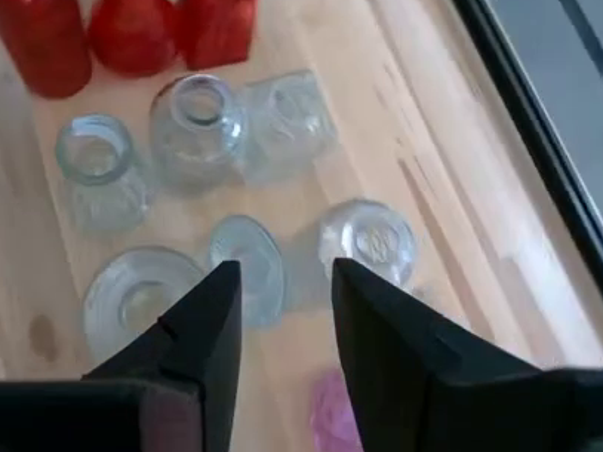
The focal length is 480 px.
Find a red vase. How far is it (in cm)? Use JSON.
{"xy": [134, 24], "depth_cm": 31.5}
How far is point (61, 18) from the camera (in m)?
0.276
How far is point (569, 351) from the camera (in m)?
0.430
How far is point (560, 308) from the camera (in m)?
0.440
